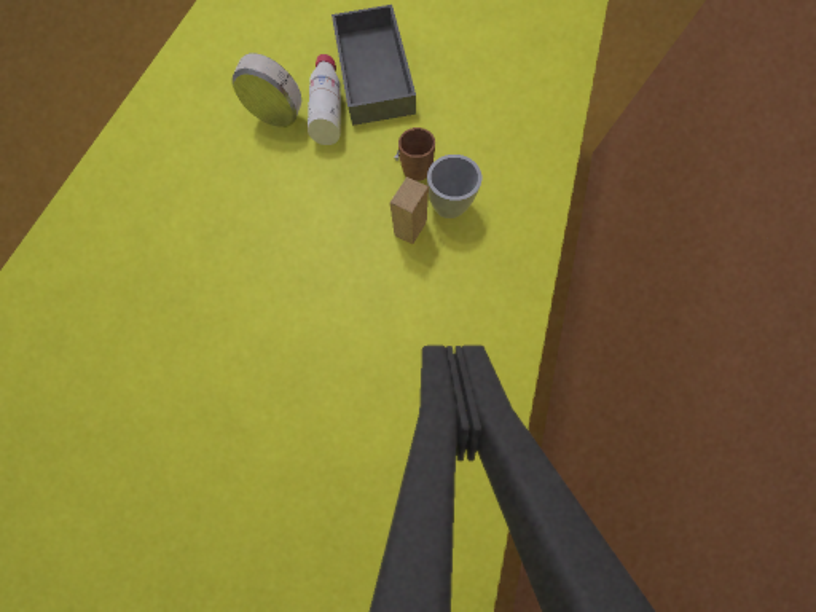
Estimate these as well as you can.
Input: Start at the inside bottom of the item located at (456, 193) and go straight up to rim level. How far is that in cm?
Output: About 5.4 centimetres.
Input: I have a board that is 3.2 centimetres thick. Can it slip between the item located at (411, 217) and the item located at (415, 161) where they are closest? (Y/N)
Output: Y.
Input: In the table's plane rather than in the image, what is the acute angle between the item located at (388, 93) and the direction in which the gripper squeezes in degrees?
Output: About 79°.
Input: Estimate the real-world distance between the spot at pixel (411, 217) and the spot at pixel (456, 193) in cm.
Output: About 11.3 centimetres.
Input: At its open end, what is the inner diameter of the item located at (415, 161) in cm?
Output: About 4.2 centimetres.
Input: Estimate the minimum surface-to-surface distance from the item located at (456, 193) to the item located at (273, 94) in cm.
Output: About 22.4 centimetres.
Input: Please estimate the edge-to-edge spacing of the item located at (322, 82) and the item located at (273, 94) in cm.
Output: About 1.0 centimetres.
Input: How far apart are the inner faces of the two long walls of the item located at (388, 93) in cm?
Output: About 9.0 centimetres.
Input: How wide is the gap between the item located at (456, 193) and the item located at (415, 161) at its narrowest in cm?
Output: About 2.0 centimetres.
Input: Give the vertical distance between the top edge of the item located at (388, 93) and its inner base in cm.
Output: About 2.5 centimetres.
